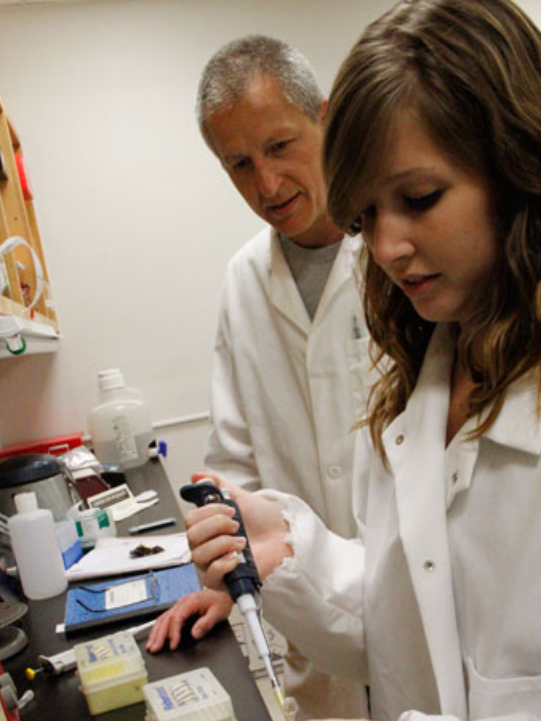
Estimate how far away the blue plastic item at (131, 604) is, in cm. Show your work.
Endpoints: (64, 612), (199, 587)
Physical size ≈ 30.8 cm
Size in pixels = √((199 - 64)² + (612 - 587)²) = 137 px
Focal length ≈ 730 px
Depth = focal length · physical size / size in pixels = 730 · 30.8 / 137 = 164.1 cm
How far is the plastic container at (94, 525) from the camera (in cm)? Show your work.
Endpoints: (73, 508), (93, 547)
Physical size ≈ 13.0 cm
Size in pixels = √((93 - 73)² + (547 - 508)²) = 44 px
Depth = focal length · physical size / size in pixels = 730 · 13.0 / 44 = 215.7 cm
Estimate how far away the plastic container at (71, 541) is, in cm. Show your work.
Endpoints: (64, 519), (75, 563)
Physical size ≈ 12.3 cm
Size in pixels = √((75 - 64)² + (563 - 519)²) = 45 px
Depth = focal length · physical size / size in pixels = 730 · 12.3 / 45 = 199.5 cm
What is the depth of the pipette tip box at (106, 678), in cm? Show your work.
Endpoints: (100, 637), (121, 709)
Physical size ≈ 12.2 cm
Size in pixels = √((121 - 100)² + (709 - 637)²) = 75 px
Depth = focal length · physical size / size in pixels = 730 · 12.2 / 75 = 118.7 cm
